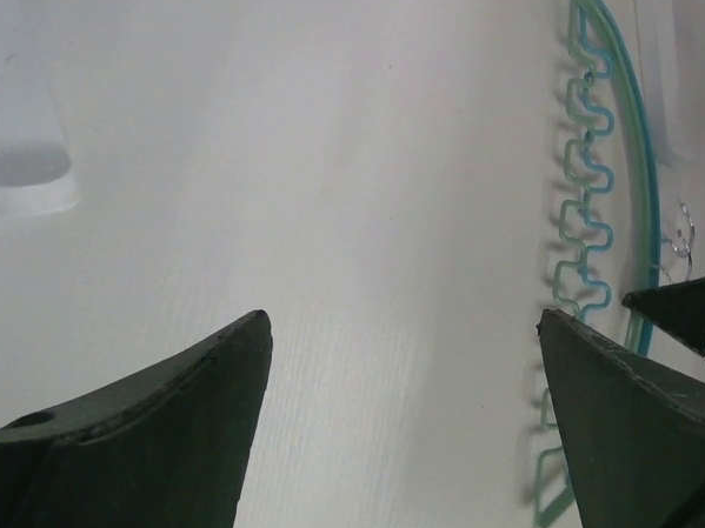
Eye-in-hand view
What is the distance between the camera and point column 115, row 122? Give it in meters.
It's 0.237 m away.
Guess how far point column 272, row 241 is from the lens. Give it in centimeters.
27.1 cm or so.
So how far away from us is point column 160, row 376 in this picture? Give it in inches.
It's 3.9 in away.
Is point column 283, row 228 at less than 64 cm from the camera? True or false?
True
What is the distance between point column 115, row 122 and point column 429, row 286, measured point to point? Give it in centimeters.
My estimate is 19.1 cm.
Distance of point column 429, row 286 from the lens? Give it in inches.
Maybe 12.6 in.
